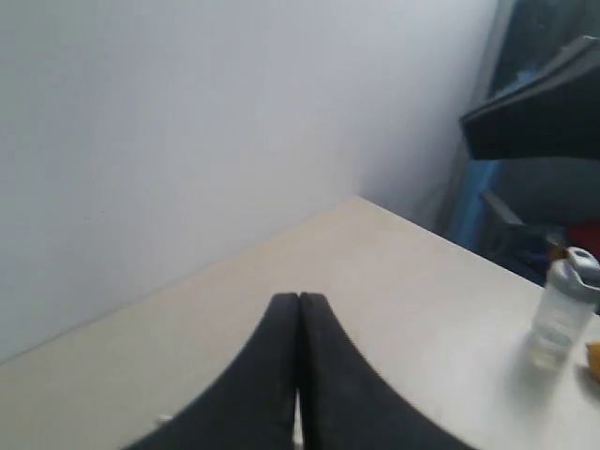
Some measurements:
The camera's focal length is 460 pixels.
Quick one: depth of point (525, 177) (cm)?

133.0cm

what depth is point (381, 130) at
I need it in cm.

106.4cm

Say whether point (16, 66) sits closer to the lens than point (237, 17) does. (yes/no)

Yes

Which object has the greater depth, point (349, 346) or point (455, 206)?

Point (455, 206)

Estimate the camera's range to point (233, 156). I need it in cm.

74.5cm

